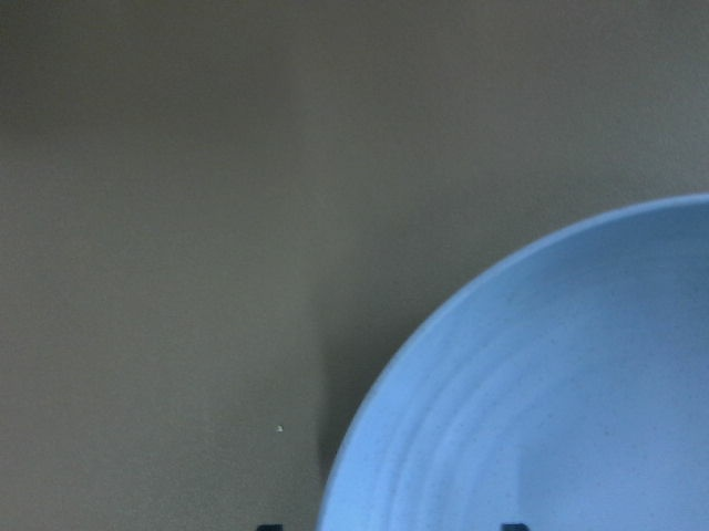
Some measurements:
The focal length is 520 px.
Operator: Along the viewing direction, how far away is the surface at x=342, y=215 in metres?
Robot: 0.170 metres
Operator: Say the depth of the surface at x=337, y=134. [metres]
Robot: 0.170 metres
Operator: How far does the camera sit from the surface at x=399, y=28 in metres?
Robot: 0.169 metres
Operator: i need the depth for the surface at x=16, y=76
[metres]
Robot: 0.177 metres
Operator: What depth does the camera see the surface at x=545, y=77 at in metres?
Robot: 0.166 metres
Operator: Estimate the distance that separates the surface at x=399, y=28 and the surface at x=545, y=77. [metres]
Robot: 0.050 metres
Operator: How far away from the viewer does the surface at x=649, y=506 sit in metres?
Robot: 0.160 metres
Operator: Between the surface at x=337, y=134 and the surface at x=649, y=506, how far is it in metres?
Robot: 0.155 metres
